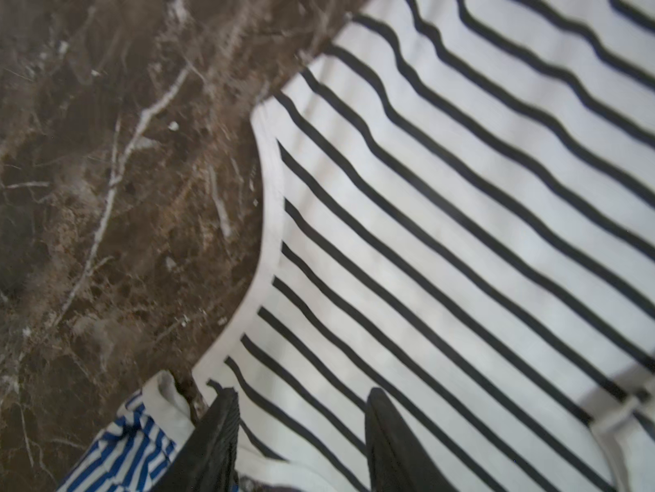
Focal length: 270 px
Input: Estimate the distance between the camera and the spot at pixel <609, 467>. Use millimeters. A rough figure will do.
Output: Approximately 146 mm.
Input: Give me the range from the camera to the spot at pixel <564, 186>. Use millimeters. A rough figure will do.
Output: Depth: 143 mm.
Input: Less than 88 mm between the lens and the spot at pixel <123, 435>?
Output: Nope.
